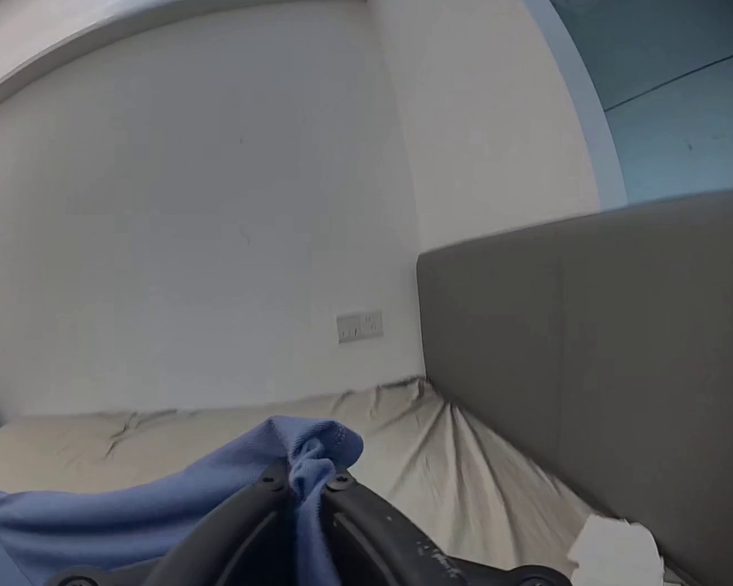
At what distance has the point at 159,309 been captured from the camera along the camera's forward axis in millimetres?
1017

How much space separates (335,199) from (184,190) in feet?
1.922

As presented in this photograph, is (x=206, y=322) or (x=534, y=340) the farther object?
(x=206, y=322)

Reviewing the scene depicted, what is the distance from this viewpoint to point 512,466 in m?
0.587

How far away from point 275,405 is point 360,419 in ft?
1.160

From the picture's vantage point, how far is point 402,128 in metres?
1.137

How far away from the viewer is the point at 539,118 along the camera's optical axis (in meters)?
0.523

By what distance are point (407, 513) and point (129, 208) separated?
4.412 ft

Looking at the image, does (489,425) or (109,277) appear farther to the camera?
(109,277)

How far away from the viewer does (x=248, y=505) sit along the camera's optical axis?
6.6 centimetres

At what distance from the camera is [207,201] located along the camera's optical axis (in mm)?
1064

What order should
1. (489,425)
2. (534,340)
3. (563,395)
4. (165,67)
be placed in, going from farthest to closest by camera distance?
(165,67), (489,425), (534,340), (563,395)

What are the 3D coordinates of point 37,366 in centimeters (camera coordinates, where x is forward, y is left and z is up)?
(84.4, 143.3, -29.4)

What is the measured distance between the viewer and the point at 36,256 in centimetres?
84.9

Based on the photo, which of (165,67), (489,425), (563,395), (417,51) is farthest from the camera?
(165,67)

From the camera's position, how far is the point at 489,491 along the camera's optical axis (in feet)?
1.698

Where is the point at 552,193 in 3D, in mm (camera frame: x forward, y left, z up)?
(545, -366, 197)

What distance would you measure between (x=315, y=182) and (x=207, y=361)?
2.628ft

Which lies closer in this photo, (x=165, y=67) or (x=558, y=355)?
(x=558, y=355)

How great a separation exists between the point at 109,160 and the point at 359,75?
1.131m

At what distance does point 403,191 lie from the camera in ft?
4.123

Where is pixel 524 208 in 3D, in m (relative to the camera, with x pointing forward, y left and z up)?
(0.633, -0.346, 0.185)

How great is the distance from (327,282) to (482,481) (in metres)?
0.851
